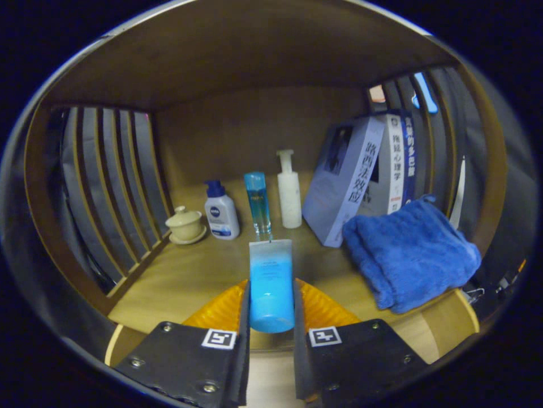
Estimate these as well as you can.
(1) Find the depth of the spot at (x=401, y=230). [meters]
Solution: 0.210 m
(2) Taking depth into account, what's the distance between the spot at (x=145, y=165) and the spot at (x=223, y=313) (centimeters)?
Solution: 41.3 cm
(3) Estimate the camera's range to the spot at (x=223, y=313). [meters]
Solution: 0.086 m
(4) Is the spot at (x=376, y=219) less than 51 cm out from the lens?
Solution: Yep
